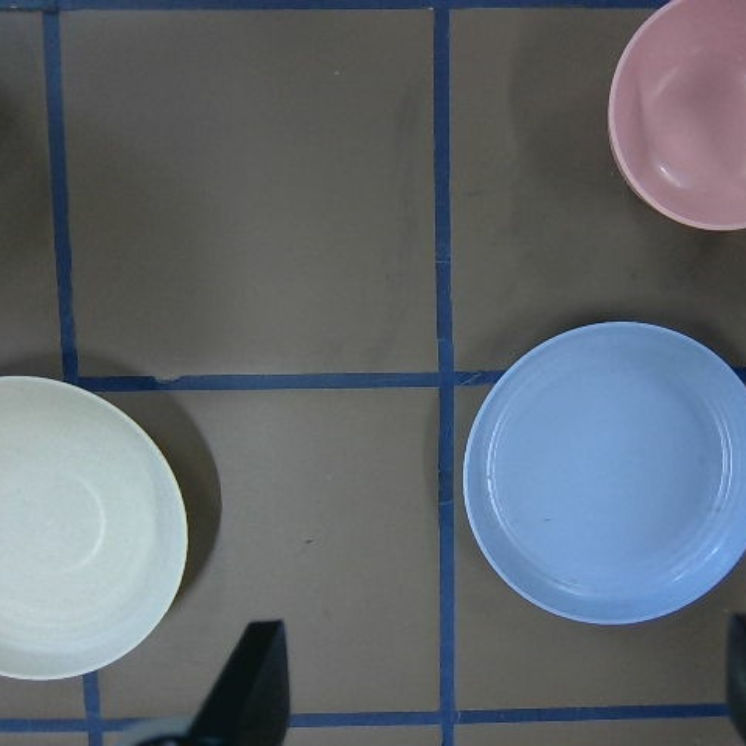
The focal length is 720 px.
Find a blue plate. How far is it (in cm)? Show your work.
Position in the image: (617, 471)
Edges: (617, 322), (617, 623)
Size in pixels = 623 - 322 = 301 px
Physical size ≈ 20.3 cm
Distance = focal length × physical size / size in pixels = 720 × 20.3 / 301 = 48.6 cm
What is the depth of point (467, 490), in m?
0.473
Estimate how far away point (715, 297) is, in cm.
48.5
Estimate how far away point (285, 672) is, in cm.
14.7
